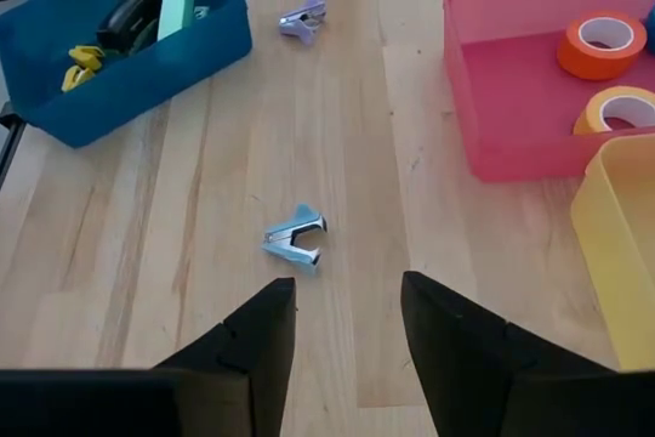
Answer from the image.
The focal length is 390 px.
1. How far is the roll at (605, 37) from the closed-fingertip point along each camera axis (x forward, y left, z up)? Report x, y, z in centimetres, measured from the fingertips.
(24.5, -26.0, 18.6)
